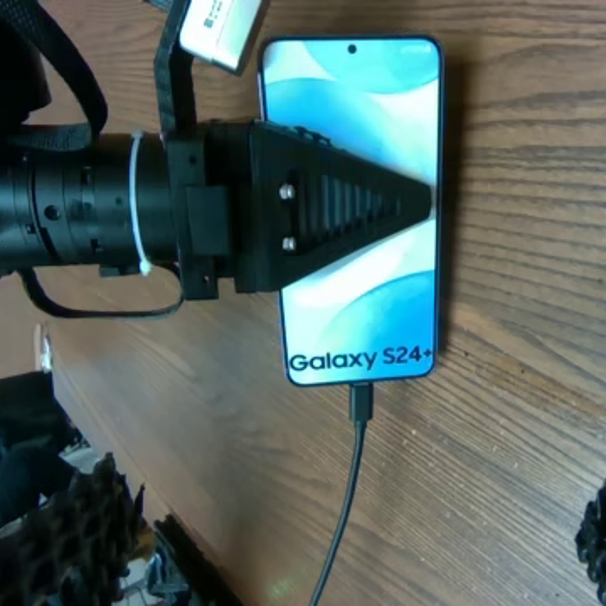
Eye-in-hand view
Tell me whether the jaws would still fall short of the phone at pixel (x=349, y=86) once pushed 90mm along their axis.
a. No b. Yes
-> b. Yes
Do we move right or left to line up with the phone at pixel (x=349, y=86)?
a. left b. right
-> a. left
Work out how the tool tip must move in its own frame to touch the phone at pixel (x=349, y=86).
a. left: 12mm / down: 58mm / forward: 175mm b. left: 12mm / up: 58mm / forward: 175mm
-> b. left: 12mm / up: 58mm / forward: 175mm
